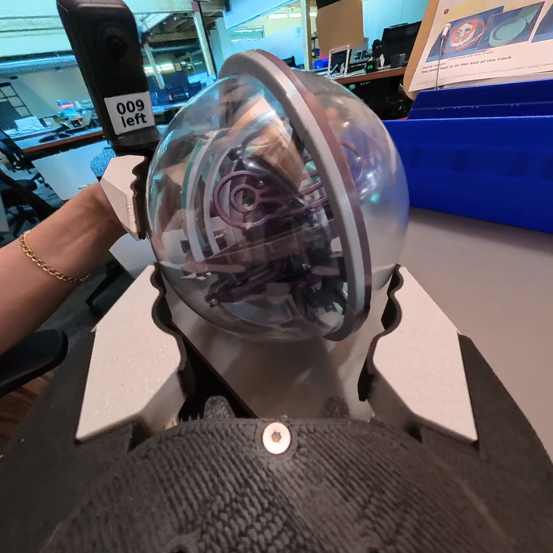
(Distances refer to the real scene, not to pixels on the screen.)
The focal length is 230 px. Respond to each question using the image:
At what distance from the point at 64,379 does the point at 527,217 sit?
0.370 metres

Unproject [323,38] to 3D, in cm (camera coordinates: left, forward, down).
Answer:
(-32.9, 162.9, -167.0)

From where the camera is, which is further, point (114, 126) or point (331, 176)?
point (114, 126)

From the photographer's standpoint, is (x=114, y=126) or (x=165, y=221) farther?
(x=114, y=126)

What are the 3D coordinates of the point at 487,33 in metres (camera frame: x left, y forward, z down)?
(-0.311, 0.342, -0.358)

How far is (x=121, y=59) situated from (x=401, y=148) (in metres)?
0.286

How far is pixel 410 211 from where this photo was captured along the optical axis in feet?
1.005

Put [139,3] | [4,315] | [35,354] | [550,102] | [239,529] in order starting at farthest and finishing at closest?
[139,3]
[550,102]
[35,354]
[4,315]
[239,529]

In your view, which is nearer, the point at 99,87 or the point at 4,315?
the point at 99,87

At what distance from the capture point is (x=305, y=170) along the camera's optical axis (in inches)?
3.18

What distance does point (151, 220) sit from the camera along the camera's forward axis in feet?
0.365

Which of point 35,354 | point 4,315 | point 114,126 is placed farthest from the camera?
point 35,354

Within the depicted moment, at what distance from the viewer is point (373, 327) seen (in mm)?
185

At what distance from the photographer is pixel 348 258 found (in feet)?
0.269

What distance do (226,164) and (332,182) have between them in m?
0.043

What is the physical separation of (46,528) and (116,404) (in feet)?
0.071

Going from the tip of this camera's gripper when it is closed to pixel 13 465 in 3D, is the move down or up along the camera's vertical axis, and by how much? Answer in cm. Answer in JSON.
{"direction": "down", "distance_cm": 5.4}

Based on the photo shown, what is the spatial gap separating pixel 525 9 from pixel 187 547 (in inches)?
23.82

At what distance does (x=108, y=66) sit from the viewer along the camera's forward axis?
0.174 meters

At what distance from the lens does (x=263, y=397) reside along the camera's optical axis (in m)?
0.158

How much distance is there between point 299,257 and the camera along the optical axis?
0.091 m

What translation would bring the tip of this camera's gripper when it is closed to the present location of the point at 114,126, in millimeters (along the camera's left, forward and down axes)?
(142, 51, -117)

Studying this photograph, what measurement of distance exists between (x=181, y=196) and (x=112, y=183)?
0.076 m

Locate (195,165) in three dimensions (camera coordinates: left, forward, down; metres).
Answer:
(0.033, 0.095, -0.045)

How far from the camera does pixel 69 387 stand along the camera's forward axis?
0.063 meters

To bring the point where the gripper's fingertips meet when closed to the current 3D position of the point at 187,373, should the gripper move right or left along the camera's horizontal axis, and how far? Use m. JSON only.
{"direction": "left", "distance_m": 0.028}

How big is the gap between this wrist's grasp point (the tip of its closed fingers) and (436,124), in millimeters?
235
